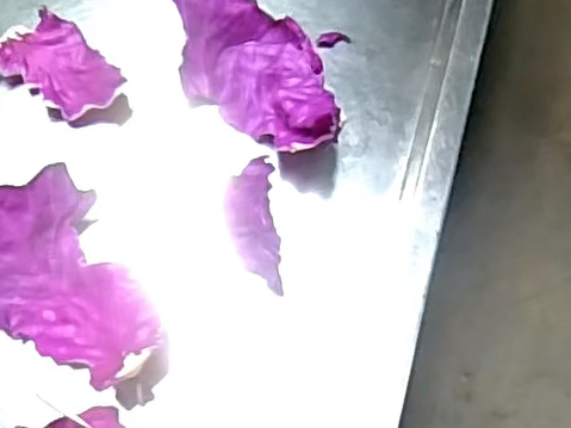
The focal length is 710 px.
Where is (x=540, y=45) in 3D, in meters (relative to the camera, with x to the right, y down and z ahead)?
(0.523, -0.346, 1.494)

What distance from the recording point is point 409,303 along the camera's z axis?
0.455 metres

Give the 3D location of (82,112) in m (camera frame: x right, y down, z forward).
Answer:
(-0.140, -0.070, 0.488)

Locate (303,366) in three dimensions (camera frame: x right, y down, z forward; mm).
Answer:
(11, 99, 463)

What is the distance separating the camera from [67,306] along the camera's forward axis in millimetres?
452

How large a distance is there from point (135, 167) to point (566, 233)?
107.7cm

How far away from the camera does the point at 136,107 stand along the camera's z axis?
1.683 ft

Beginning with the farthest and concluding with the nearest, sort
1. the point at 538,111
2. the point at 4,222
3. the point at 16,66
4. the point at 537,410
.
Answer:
the point at 538,111 → the point at 537,410 → the point at 16,66 → the point at 4,222

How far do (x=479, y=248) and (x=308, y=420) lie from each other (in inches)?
37.68

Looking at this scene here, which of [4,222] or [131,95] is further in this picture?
[131,95]

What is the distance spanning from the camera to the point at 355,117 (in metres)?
0.526

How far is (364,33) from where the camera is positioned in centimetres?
54.8

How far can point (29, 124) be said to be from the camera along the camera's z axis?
50.1 centimetres

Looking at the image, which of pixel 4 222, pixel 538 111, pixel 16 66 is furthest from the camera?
pixel 538 111

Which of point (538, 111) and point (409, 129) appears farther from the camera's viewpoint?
point (538, 111)

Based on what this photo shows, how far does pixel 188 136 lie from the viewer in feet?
1.678

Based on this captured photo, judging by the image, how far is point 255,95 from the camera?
51.6cm

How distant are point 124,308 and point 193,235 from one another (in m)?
0.086

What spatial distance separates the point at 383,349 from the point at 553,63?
120.6cm

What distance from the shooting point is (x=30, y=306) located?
449 millimetres

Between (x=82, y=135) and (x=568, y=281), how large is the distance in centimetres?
108.2

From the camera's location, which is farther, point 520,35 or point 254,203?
point 520,35

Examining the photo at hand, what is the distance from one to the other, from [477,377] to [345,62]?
88.0 cm
